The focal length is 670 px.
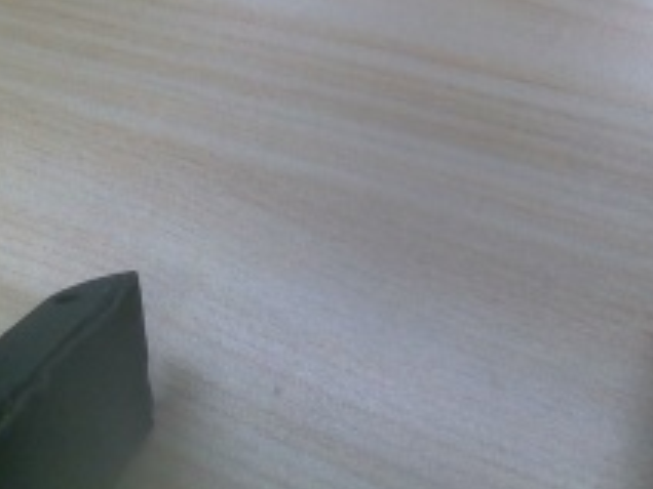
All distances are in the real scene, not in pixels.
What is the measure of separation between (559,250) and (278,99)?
0.209ft

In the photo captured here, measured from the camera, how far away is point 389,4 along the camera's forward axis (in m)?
0.152

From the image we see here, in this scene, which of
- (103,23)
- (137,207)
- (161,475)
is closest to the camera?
(161,475)

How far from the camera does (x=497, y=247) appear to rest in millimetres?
120

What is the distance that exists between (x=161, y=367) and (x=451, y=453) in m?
0.049

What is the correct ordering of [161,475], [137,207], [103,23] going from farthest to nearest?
[103,23] > [137,207] > [161,475]

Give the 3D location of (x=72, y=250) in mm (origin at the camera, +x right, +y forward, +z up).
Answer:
(-46, 125, -1)

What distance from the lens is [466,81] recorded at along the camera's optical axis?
0.458ft

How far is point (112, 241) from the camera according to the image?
0.411 ft

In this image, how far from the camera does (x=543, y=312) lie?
11.3cm

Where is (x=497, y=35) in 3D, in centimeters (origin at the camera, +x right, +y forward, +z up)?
(3.7, 14.6, 4.6)

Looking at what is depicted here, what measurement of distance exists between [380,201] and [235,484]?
5.6 cm

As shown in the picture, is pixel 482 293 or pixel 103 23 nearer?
pixel 482 293

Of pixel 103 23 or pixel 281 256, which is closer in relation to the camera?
pixel 281 256

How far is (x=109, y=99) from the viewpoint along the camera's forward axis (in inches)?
5.60

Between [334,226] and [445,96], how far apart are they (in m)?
0.038

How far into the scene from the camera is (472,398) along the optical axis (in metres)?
0.106

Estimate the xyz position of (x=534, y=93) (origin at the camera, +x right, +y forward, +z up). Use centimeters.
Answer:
(4.3, 13.7, 3.1)

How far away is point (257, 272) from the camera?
0.394 ft

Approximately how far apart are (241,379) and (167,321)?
0.057 feet

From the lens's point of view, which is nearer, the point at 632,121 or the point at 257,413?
the point at 257,413

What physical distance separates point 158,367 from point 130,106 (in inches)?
2.27

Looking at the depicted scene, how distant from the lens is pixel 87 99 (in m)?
0.142
